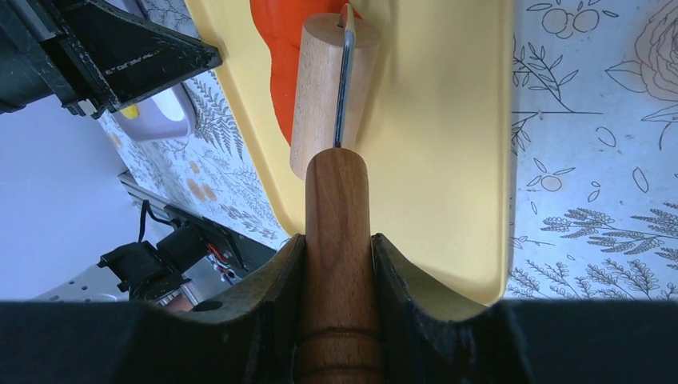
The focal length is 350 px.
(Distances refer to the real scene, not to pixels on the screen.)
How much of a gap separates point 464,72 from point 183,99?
284mm

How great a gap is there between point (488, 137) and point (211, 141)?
0.971 feet

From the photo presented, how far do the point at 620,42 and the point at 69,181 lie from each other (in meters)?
0.832

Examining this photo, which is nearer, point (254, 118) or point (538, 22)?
point (538, 22)

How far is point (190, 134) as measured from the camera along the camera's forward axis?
370 mm

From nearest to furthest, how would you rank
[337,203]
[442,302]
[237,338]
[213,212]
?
1. [237,338]
2. [442,302]
3. [337,203]
4. [213,212]

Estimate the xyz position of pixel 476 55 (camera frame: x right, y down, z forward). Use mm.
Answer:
(62, -65, 160)

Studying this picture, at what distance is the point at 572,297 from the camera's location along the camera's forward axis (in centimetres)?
20.4

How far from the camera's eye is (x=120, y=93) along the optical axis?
236 mm

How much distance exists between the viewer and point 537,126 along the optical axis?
0.162 metres

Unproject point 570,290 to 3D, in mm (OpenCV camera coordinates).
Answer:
(135, 56, 203)

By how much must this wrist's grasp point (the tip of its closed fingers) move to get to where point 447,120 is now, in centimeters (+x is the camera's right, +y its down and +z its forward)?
(5.8, -5.9, 3.9)

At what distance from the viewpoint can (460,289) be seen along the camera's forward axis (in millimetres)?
258

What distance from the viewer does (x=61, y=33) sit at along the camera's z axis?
0.674ft

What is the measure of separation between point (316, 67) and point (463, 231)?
138 millimetres

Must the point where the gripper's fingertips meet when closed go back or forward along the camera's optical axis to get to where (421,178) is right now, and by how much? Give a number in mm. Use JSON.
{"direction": "forward", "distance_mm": 73}

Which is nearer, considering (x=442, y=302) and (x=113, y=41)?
(x=442, y=302)

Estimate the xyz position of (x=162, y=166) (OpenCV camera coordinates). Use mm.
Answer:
(-272, -45, 520)

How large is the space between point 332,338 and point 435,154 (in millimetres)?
138

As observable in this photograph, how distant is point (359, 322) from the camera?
10.3 centimetres

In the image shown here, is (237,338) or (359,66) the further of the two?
(359,66)

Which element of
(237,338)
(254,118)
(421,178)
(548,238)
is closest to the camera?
(237,338)

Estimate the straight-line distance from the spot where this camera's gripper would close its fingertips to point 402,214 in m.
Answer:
0.112

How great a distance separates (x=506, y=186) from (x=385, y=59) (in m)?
0.096

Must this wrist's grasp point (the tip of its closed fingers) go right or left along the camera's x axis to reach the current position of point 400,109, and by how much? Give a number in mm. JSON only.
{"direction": "right", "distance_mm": 35}

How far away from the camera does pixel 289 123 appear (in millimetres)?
258

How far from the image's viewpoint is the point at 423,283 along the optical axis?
87 mm
